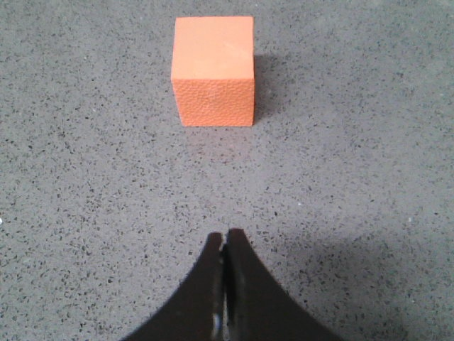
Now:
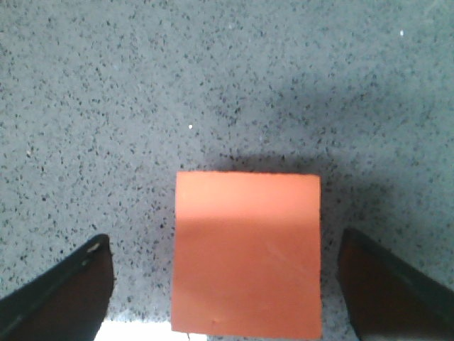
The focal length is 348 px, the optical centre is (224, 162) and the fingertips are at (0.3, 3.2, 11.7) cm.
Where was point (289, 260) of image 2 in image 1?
[236, 48]
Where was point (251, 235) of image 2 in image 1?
[215, 39]
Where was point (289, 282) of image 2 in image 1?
[236, 56]
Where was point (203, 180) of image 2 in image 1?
[190, 20]
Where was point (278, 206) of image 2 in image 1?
[230, 28]
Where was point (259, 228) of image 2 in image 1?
[220, 36]
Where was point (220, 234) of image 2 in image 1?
[199, 39]
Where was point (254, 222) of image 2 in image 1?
[217, 34]
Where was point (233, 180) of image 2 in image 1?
[206, 19]
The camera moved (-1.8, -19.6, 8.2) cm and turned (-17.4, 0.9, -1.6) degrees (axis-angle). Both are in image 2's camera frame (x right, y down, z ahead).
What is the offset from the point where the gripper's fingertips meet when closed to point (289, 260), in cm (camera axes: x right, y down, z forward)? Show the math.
In image 1: (236, 48)
Lens distortion: small
With the camera's turn undone = (236, 48) rotated by (17.4, -0.9, 1.6) degrees = (237, -86)
Disparity in y = -86 - 260 = -346 px
Pixels from centre = -86 - 162 = -248 px
Depth = (focal length * move down - pixels from centre * move ahead) / disparity = (348 * (-19.6) - (-248) * 8.2) / (-346) = (-6820.8 - (-2033.6)) / (-346) = -4787.2 / (-346) = 13.8 cm
Right of the camera = (x - centre x) * depth / focal length = (289 - 224) * 13.8 / 348 = 2.6 cm
Down from the camera = (y - centre y) * depth / focal length = (260 - 162) * 13.8 / 348 = 3.9 cm
Offset = (right, down, depth) - fingertips = (2.6, 3.9, 13.8) - (0.3, 3.2, 11.7) = (2.3, 0.7, 2.1) cm
Between the fingers? no
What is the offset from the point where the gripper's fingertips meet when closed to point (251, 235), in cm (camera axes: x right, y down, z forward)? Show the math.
In image 1: (215, 39)
Lens distortion: small
With the camera's turn undone = (215, 39) rotated by (17.4, -0.9, 1.6) degrees = (213, -99)
Disparity in y = -99 - 235 = -334 px
Pixels from centre = -99 - 162 = -261 px
Depth = (focal length * move down - pixels from centre * move ahead) / disparity = (348 * (-19.6) - (-261) * 8.2) / (-334) = (-6820.8 - (-2140.2)) / (-334) = -4680.6 / (-334) = 14.0 cm
Right of the camera = (x - centre x) * depth / focal length = (251 - 224) * 14.0 / 348 = 1.1 cm
Down from the camera = (y - centre y) * depth / focal length = (235 - 162) * 14.0 / 348 = 2.9 cm
Offset = (right, down, depth) - fingertips = (1.1, 2.9, 14.0) - (0.3, 3.2, 11.7) = (0.8, -0.3, 2.3) cm
Between the fingers? no
